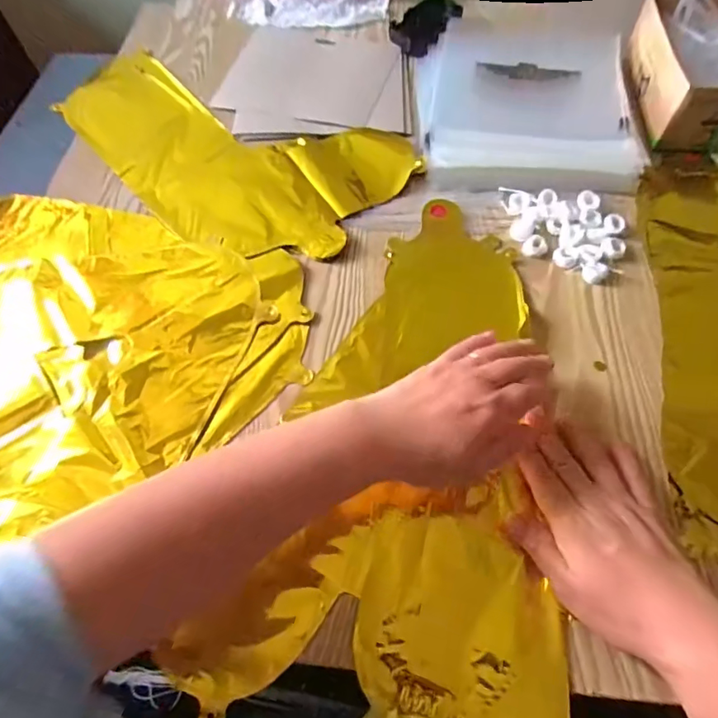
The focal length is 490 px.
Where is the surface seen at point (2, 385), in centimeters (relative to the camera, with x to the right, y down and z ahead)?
(-32.1, 2.4, 44.4)

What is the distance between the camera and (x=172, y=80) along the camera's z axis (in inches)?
24.60

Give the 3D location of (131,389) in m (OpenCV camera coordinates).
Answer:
(-0.185, 0.025, 0.402)

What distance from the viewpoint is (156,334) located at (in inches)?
16.95

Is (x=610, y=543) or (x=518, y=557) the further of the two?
(x=518, y=557)

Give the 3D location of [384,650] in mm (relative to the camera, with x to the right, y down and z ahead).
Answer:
(16, 180, 305)

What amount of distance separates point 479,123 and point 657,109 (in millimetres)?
186

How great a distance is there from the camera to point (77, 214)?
0.518 meters

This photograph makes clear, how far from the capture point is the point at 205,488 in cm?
25.3

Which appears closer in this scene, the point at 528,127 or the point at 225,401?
the point at 225,401

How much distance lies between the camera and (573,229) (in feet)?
1.539

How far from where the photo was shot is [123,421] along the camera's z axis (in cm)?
38.8

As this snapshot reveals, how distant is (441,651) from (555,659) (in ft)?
0.223

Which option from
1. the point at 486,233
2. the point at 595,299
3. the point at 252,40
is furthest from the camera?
the point at 252,40

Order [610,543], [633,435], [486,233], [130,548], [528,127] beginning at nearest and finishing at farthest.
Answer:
[130,548] < [610,543] < [633,435] < [486,233] < [528,127]

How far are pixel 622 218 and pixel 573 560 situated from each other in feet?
1.116

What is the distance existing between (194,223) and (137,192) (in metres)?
0.084

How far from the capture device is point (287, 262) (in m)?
0.467

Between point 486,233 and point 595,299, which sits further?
point 486,233

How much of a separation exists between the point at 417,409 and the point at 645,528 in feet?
0.528

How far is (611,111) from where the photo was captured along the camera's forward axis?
53.4cm

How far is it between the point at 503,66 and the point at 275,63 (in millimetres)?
276

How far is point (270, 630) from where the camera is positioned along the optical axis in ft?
1.035
